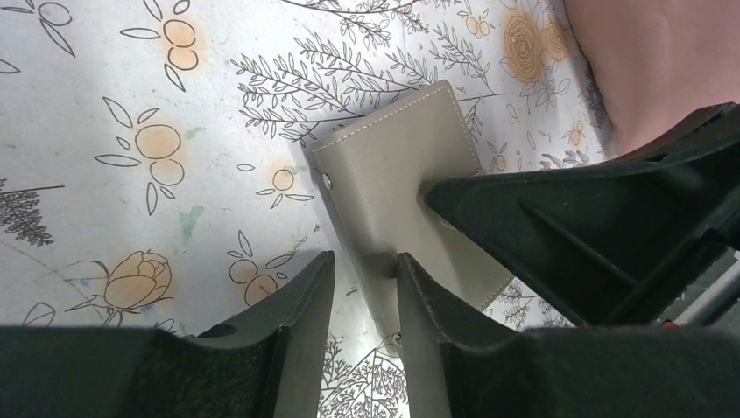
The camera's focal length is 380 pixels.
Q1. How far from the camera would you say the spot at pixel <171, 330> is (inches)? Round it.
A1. 5 inches

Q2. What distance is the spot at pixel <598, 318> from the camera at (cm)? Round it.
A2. 13 centimetres

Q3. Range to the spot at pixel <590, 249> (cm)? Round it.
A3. 14 centimetres

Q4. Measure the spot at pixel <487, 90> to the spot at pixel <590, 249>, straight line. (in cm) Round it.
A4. 11 centimetres

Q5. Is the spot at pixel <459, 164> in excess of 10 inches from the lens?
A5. no

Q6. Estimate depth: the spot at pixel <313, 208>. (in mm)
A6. 148 millimetres

